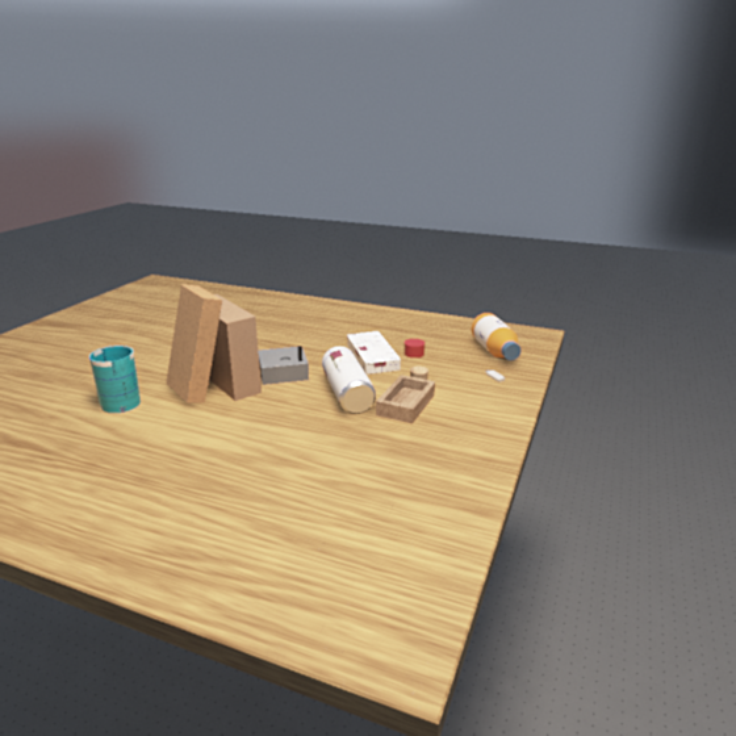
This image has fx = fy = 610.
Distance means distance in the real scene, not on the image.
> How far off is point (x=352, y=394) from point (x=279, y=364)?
16 cm
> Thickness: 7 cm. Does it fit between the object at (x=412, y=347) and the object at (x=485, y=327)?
Yes
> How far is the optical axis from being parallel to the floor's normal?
65°
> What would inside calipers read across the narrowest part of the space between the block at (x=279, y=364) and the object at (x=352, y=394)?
2 cm
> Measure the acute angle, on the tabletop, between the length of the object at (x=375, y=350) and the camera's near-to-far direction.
16°
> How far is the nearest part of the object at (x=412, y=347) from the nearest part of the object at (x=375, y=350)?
3 cm
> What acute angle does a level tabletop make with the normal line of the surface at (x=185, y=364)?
16°
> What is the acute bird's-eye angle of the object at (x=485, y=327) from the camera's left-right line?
77°
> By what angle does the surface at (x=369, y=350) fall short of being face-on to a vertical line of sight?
0°
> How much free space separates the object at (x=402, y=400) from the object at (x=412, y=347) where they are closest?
12 cm
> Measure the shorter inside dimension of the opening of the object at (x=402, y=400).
4 cm
